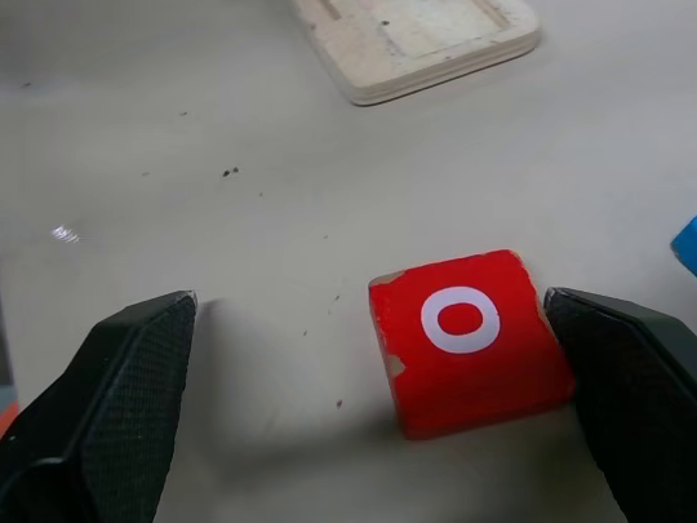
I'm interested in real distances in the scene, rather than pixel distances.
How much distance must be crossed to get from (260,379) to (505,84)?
0.333ft

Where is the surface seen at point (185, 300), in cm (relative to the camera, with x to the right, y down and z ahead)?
(-3.1, 0.7, 9.5)

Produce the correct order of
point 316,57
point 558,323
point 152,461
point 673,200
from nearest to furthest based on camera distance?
point 152,461 → point 558,323 → point 673,200 → point 316,57

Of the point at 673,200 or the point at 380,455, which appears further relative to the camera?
the point at 673,200

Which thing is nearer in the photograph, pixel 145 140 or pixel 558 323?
pixel 558 323

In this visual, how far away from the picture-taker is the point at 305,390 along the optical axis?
0.098 metres

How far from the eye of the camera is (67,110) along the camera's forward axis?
0.476 feet

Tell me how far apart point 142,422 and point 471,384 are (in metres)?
0.053

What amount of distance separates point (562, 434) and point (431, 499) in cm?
2.6

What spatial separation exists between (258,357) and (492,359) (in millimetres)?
45

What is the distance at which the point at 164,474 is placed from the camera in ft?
0.273

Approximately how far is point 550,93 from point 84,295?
12.8 centimetres

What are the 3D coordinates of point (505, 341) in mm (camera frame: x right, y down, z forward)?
(28, 14, 92)

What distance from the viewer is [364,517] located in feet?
0.282

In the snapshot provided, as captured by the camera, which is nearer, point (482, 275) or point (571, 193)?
point (482, 275)

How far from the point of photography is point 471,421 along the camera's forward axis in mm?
87

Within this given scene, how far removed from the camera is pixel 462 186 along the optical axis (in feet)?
0.401

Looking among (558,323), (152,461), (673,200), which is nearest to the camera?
(152,461)

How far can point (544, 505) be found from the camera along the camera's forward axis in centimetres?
8.6

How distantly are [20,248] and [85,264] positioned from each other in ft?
0.064

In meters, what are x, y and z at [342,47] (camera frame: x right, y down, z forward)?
(-0.002, -0.063, 0.148)

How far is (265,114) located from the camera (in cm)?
14.0

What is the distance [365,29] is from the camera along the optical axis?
0.151m
